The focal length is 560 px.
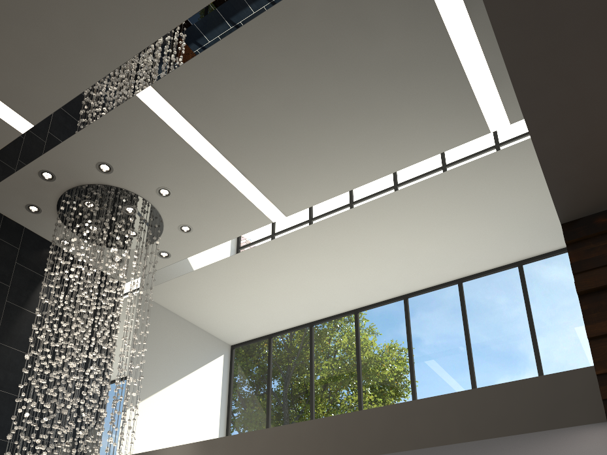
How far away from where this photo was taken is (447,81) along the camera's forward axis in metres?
5.77

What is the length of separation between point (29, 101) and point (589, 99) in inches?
215

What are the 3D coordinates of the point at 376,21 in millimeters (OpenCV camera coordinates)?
(611, -1695, 5296)

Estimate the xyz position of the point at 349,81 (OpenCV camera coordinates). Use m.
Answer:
(0.43, -1.33, 5.77)

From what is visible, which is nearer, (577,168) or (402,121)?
(577,168)

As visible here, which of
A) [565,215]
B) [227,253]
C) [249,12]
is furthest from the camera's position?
[227,253]

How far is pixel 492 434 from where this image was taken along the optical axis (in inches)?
189

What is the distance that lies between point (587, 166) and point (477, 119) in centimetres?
421

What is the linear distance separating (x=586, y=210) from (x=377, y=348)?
6661 mm

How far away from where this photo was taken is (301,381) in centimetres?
909

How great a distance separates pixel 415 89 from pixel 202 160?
2377 mm

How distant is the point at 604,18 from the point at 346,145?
188 inches

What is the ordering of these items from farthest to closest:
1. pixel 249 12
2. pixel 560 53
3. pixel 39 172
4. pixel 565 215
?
pixel 39 172
pixel 249 12
pixel 565 215
pixel 560 53

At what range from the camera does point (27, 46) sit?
17.9 ft

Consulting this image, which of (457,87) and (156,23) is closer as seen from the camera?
(156,23)

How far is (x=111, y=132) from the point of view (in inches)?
246

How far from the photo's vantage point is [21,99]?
5.91m

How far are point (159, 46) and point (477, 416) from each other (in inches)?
173

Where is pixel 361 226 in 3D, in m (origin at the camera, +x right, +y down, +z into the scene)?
(0.75, 0.01, 7.52)

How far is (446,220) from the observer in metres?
7.43

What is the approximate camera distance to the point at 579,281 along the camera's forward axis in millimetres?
2147

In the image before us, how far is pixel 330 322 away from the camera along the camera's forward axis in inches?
371

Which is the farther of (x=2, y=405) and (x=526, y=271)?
(x=526, y=271)
